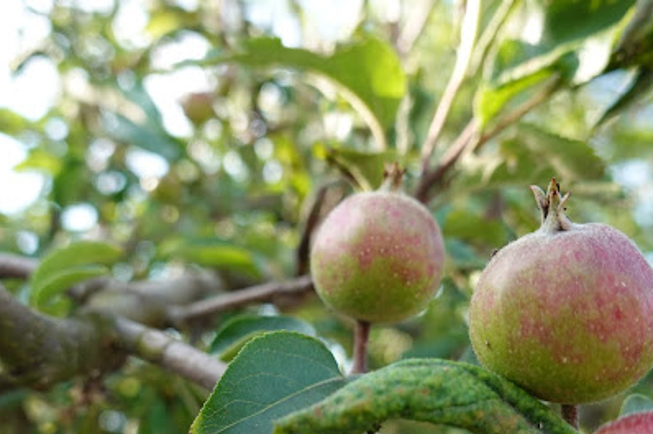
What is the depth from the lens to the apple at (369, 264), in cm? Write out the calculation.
Opposite edges: (309, 256), (446, 257)
Physical span across the view ~ 2.6 cm
Apparent span = sqrt((446 - 309)**2 + (257 - 256)**2) = 137 px
Focal length ~ 1070 px
Distance = focal length * physical span / apparent span = 1070 * 2.6 / 137 = 20.3 cm
